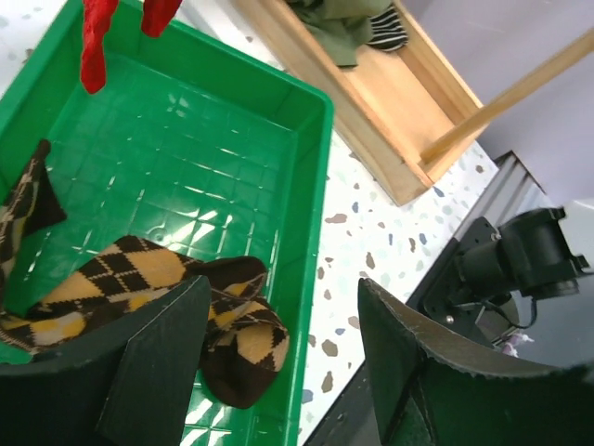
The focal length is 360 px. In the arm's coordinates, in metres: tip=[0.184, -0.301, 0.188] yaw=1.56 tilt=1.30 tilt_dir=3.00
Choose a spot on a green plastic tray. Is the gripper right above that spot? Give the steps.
Green plastic tray: at (197, 155)
Where the gripper would land: (214, 327)
Error right in the picture ≈ -0.021 m
Error up in the picture ≈ 0.170 m
Picture right, in the arm's axes = (cos(yaw), sin(yaw)) = (cos(1.56), sin(1.56)) = (0.011, 1.000)
Picture up, in the arm's axes = (-sin(yaw), cos(yaw)) = (-1.000, 0.011)
Move = error right × picture right + error up × picture up = -0.021 × (0.011, 1.000) + 0.170 × (-1.000, 0.011) = (-0.170, -0.019) m
New position = tip + move = (0.184, -0.301) + (-0.170, -0.019) = (0.014, -0.320) m
Length of the move = √((-0.170)² + (-0.019)²) = 0.171 m
Lined up (within 0.02 m)? 0.171 ≥ 0.02, so no
